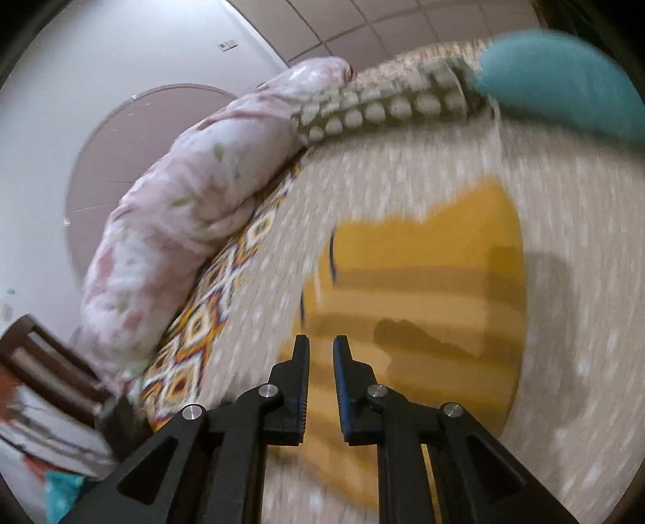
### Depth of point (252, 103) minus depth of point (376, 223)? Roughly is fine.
187mm

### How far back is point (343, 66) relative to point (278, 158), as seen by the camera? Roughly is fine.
255mm

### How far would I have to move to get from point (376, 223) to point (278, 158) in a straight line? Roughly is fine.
358mm

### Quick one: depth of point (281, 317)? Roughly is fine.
321mm

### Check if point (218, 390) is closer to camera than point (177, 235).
yes

